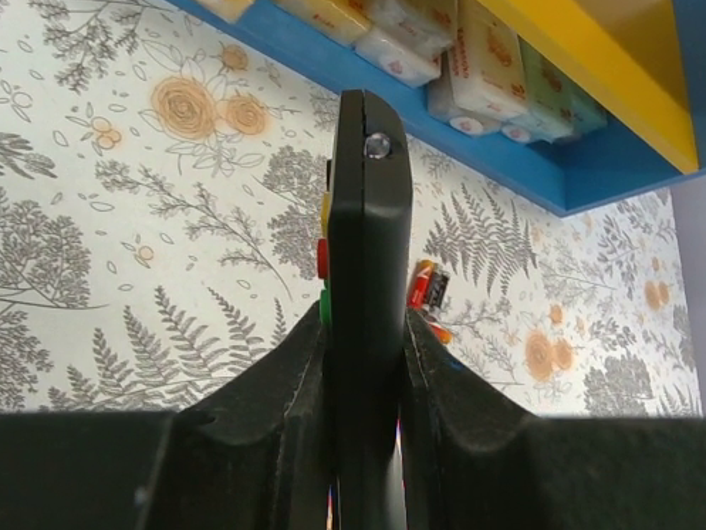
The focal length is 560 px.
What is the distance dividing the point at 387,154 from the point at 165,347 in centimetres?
23.2

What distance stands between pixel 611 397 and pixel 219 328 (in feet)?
1.444

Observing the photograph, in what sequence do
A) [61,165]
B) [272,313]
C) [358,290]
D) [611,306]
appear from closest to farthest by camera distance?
[358,290], [61,165], [272,313], [611,306]

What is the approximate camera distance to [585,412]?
1.753 feet

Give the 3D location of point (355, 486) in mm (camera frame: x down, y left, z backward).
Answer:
(43, -1, -109)

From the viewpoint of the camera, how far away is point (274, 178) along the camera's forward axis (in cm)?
36.0

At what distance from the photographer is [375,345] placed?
0.095m

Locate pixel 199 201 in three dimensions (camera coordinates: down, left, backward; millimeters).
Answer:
(-37, 88, -323)

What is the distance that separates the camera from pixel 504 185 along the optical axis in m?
0.524

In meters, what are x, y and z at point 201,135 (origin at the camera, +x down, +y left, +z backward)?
(-0.077, 0.090, -0.332)

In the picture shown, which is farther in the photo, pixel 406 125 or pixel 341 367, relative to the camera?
pixel 406 125

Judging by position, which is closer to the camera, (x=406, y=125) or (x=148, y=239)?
(x=148, y=239)

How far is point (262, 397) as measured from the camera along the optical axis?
8.6 centimetres

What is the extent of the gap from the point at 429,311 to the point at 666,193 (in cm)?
57.9

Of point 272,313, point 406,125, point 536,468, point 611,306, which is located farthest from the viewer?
point 611,306

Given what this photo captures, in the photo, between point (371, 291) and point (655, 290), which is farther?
point (655, 290)

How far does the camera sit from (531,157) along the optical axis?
54.3cm

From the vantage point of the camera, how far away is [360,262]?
8.6 centimetres

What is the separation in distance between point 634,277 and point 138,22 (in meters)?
0.602

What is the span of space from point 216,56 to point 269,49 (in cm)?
3.8

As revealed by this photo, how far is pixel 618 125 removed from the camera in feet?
1.772

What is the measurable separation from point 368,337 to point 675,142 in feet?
1.488

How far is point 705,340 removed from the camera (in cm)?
77.4
